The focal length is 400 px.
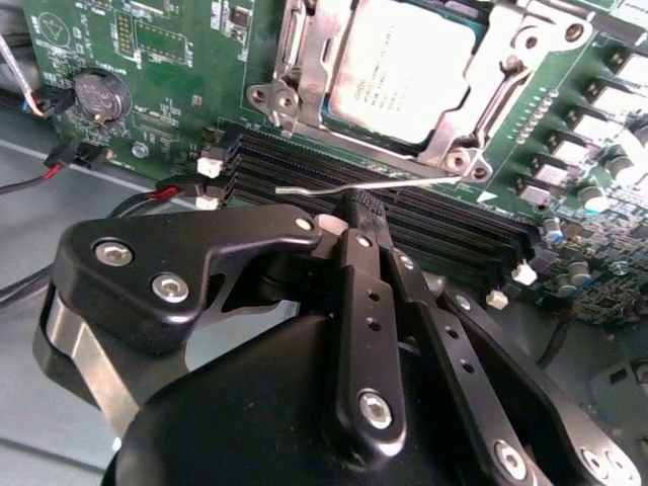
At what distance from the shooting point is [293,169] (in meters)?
0.177

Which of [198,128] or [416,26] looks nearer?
[416,26]

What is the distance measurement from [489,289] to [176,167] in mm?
161

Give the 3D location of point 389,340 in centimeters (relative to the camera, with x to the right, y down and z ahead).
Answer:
(1.3, 2.0, 8.2)

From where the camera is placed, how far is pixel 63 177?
193 mm

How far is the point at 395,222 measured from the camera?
18.7 centimetres

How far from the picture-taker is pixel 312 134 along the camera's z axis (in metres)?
0.162

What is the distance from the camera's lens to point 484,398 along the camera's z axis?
7.7cm

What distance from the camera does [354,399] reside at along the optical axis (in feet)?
0.209

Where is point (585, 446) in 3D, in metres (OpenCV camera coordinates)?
(0.053, 0.041, 0.080)

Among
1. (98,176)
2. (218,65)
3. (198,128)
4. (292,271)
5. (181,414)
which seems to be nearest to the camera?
(181,414)

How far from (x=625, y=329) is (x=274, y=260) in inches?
7.93

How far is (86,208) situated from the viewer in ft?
0.614

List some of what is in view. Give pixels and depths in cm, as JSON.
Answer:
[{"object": "silver cpu cover", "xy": [304, 60], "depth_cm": 13.9}, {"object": "coin battery", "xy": [99, 96], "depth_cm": 16.6}, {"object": "thin silver locking lever", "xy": [304, 190], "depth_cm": 18.4}]

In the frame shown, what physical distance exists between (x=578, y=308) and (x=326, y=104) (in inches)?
6.55

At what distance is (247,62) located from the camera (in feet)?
0.493

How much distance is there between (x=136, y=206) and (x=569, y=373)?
20.9cm

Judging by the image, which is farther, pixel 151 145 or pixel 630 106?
pixel 151 145
